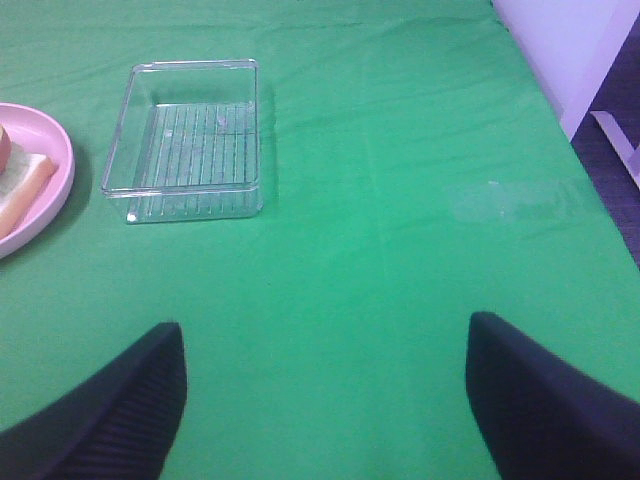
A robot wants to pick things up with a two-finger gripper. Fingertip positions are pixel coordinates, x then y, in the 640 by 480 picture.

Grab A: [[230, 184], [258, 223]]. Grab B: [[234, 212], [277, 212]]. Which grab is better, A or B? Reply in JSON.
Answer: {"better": "A", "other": "finger_hits_object"}

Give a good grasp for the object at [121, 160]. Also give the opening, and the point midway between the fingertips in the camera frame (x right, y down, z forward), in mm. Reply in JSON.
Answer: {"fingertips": [[108, 143], [150, 142]], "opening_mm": 40, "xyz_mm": [-188, -78, 497]}

